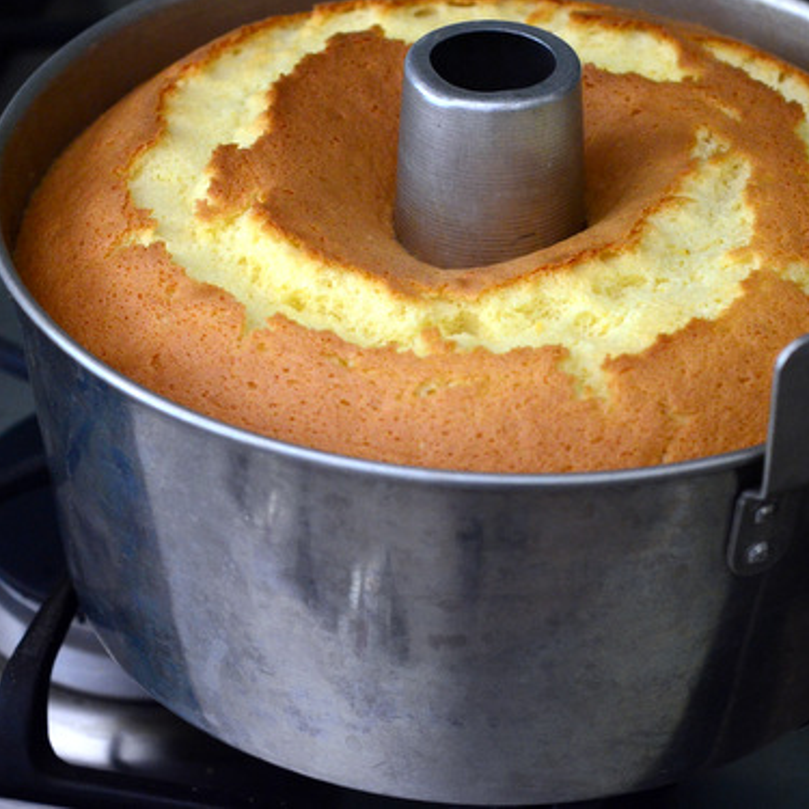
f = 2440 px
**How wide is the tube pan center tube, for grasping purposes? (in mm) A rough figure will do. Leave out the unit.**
45

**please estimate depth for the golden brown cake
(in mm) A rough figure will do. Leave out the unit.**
578

